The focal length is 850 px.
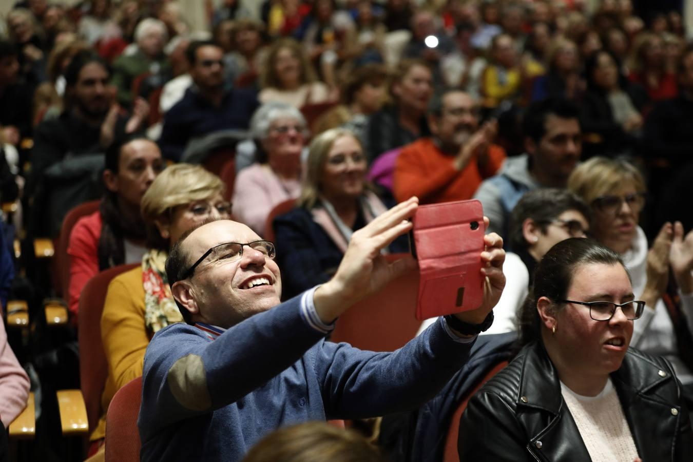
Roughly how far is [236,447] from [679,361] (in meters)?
1.47

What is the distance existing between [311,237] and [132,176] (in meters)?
0.62

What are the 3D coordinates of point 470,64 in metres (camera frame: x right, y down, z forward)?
(1.05, -1.40, 7.16)

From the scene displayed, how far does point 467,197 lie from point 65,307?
5.80ft

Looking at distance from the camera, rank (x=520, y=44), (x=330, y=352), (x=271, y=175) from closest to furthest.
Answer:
(x=330, y=352) → (x=271, y=175) → (x=520, y=44)

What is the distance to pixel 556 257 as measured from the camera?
69.0 inches

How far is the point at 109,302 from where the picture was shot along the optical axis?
82.4 inches

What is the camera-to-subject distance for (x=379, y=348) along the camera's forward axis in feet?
8.04

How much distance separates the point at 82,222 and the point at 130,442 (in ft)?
4.30

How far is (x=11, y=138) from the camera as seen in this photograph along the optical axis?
4.47m

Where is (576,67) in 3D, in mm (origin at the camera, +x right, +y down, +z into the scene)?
(1639, -1167, 6039)

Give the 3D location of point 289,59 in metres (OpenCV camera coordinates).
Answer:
(-0.35, -1.05, 5.17)

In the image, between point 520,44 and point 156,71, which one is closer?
point 156,71

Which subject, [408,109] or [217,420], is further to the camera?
[408,109]

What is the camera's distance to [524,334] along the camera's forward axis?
182 cm

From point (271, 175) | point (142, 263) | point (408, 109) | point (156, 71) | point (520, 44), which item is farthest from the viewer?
point (520, 44)

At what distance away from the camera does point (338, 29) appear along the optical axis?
7.48m

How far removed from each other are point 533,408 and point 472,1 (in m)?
7.13

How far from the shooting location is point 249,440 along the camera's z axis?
1406mm

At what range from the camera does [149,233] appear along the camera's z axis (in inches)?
93.5

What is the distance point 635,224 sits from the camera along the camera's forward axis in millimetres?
2668

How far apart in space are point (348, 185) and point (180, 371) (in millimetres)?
1826

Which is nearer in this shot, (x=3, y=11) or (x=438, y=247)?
(x=438, y=247)
